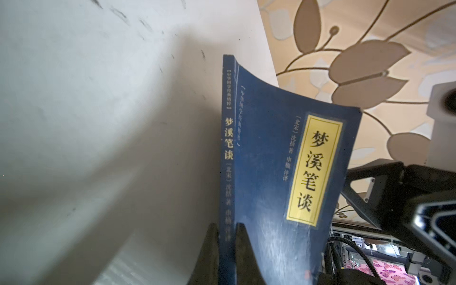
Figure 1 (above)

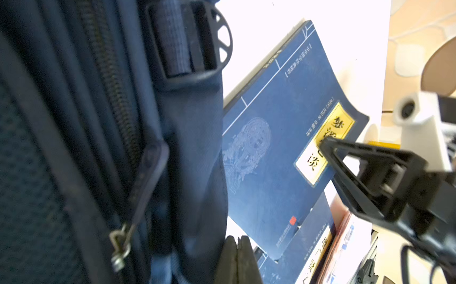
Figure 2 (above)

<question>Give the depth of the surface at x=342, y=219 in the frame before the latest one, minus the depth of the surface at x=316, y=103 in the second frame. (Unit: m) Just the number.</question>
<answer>0.447</answer>
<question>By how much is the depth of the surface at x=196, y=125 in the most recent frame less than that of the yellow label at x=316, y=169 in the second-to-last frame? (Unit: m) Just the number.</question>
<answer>0.069</answer>
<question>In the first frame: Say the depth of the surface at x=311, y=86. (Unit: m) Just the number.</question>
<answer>0.422</answer>
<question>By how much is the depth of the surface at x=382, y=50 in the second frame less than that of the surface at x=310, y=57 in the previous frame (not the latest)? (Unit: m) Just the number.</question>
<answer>0.075</answer>
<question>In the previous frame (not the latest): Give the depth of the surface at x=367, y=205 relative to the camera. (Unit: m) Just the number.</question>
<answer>0.183</answer>
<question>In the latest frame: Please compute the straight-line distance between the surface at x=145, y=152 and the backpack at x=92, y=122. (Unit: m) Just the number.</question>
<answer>0.018</answer>
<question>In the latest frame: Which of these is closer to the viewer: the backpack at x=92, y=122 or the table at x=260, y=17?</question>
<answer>backpack</answer>
